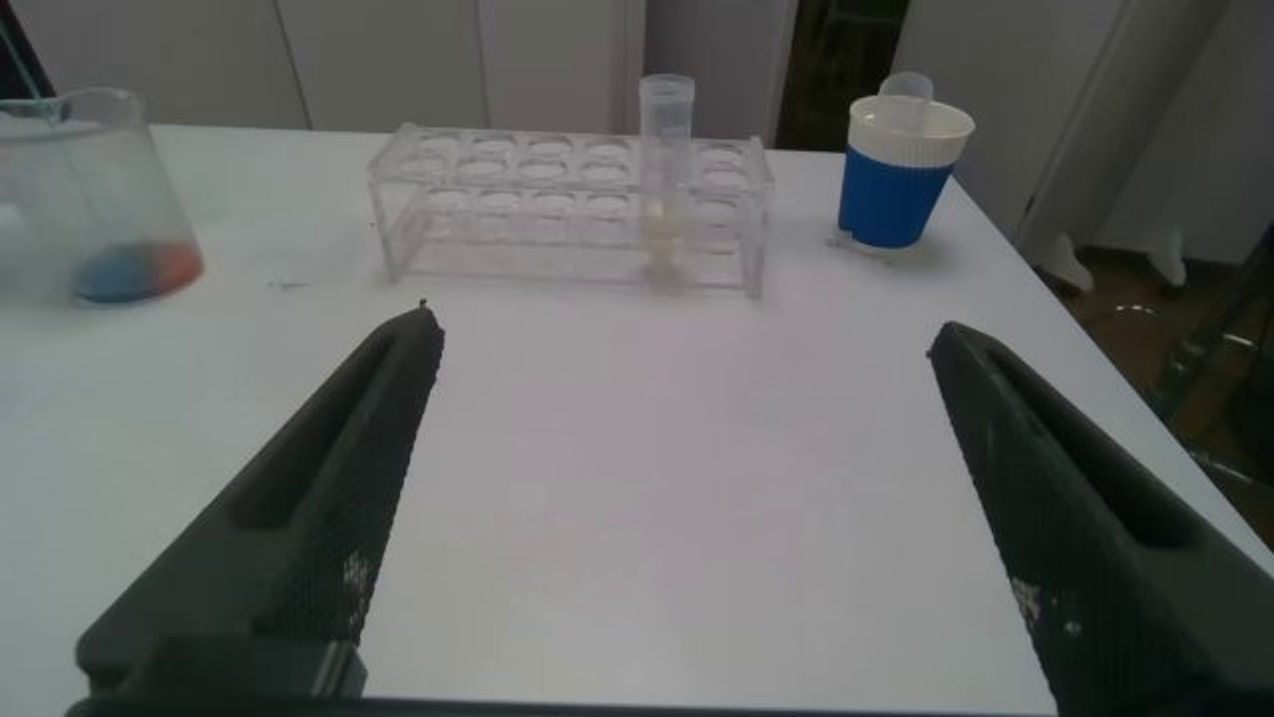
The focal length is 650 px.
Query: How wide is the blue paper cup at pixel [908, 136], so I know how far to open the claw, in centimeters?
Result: The real width of the blue paper cup at pixel [908, 136] is roughly 6.4 cm.
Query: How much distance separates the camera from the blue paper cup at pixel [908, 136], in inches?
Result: The blue paper cup at pixel [908, 136] appears at a camera distance of 15.6 in.
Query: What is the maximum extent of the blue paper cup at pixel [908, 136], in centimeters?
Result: The actual length of the blue paper cup at pixel [908, 136] is close to 9.8 cm.
